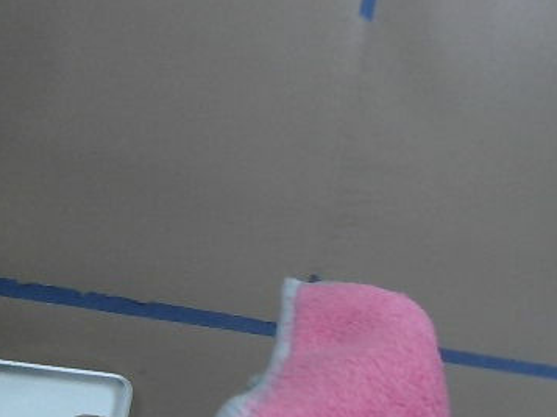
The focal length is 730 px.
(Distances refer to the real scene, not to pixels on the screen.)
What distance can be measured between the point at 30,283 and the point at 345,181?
0.197m

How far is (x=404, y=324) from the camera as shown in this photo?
19.4 centimetres

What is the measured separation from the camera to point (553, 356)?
20.71 inches

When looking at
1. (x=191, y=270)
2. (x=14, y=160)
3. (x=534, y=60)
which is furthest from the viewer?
(x=534, y=60)

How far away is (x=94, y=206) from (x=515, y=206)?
0.290 meters

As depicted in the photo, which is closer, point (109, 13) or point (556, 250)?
point (109, 13)

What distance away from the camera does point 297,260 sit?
1.513 ft

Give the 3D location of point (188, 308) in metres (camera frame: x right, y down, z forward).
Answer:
(-0.054, 0.060, 0.438)

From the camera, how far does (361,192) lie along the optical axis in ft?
1.562

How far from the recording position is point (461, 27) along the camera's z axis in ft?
1.647

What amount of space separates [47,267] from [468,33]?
313 millimetres

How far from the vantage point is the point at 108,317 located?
0.424 metres

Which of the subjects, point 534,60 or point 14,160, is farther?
point 534,60

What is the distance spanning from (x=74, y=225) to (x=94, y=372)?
0.272ft

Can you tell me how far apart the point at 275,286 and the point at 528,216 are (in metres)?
0.201

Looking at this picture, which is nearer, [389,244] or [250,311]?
[250,311]

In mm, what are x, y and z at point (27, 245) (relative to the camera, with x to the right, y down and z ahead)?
(-135, 21, 411)

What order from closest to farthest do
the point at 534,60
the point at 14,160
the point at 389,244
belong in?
1. the point at 14,160
2. the point at 389,244
3. the point at 534,60

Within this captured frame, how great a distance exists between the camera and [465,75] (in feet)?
1.651

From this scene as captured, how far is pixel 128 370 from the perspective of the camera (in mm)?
427

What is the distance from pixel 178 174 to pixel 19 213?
0.290 ft

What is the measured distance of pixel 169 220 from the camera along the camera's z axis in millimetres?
436

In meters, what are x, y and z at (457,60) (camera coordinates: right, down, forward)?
(0.123, -0.102, 0.501)
